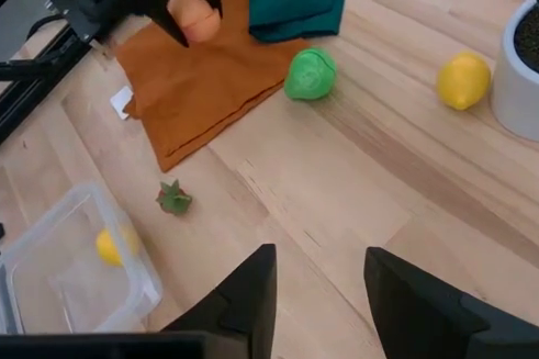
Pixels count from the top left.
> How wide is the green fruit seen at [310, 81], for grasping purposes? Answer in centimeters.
4.8
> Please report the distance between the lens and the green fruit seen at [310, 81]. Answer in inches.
14.4
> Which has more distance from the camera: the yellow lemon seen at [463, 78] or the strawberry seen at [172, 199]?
strawberry
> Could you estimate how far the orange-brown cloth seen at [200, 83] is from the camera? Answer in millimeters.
464
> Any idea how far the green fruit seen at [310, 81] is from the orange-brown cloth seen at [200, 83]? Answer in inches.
6.7
